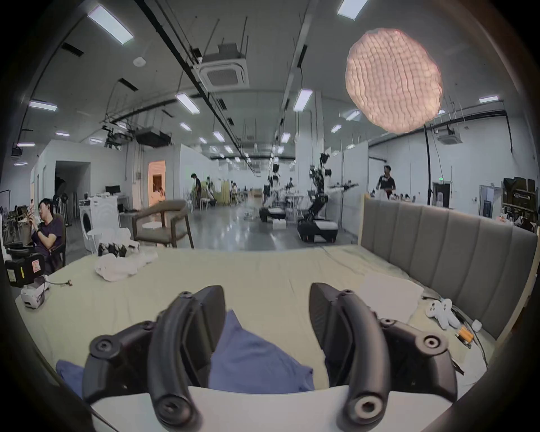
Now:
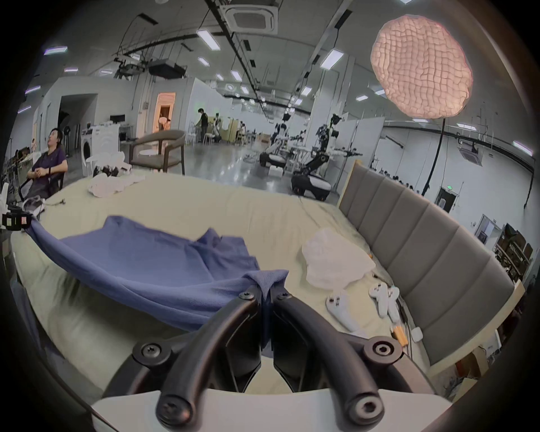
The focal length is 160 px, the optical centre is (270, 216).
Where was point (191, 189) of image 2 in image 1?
[212, 265]
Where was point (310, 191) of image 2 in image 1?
[319, 236]
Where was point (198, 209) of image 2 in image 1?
[232, 289]
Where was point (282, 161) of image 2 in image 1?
[282, 212]
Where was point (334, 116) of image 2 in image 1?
[322, 155]
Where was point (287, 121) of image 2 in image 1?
[277, 172]
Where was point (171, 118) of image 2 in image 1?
[165, 186]
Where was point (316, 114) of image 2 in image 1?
[301, 158]
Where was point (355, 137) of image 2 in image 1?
[344, 169]
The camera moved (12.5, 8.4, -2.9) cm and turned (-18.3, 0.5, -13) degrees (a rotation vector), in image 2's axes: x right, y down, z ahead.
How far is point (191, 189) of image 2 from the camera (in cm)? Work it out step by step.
Same point in image 1: (212, 265)
Lens distortion: too large to triangulate
Depth ≈ 85.0 cm
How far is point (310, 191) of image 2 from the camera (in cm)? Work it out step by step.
Same point in image 1: (319, 236)
Lens distortion: small
Without the rotation = (319, 236) rotated by (18.3, -0.5, 13) degrees = (318, 195)
Parallax in x = 318 - 310 = 8 px, too small to triangulate
Depth ≈ 261.3 cm
